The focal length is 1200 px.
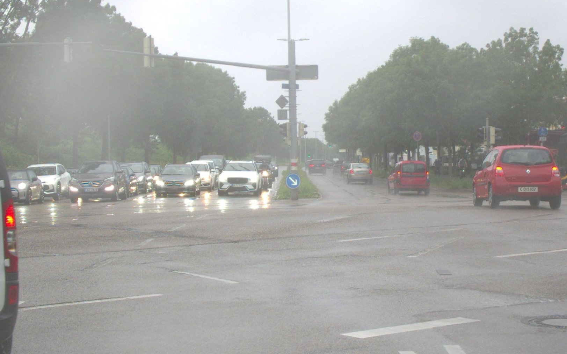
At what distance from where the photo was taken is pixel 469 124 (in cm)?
7046

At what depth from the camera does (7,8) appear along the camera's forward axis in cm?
6010

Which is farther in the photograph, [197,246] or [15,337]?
[197,246]

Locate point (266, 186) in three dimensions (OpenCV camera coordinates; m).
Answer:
(-0.80, 0.45, 55.45)

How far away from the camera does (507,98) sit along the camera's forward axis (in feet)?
231

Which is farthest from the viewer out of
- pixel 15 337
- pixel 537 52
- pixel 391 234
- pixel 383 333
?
pixel 537 52

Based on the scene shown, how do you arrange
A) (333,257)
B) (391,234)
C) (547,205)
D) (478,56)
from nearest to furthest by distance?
(333,257)
(391,234)
(547,205)
(478,56)

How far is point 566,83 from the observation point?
77769mm

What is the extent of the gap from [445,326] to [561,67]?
6731 centimetres

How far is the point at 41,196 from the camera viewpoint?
24.5ft

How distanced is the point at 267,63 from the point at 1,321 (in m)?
40.2

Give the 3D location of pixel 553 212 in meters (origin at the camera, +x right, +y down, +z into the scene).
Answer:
(5.54, 0.73, 24.47)

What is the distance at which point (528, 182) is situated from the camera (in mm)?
26530

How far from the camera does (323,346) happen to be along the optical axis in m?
9.38

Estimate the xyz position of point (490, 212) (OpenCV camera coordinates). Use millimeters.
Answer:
(4252, 725, 24582)

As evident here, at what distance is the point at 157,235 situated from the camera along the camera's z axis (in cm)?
1976

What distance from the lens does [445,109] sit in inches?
2779

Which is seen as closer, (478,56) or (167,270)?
(167,270)

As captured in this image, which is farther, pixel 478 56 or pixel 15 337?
pixel 478 56

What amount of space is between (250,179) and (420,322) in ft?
147

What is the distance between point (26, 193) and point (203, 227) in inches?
548

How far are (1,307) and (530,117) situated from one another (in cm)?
6881

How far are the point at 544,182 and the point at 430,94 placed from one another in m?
43.5
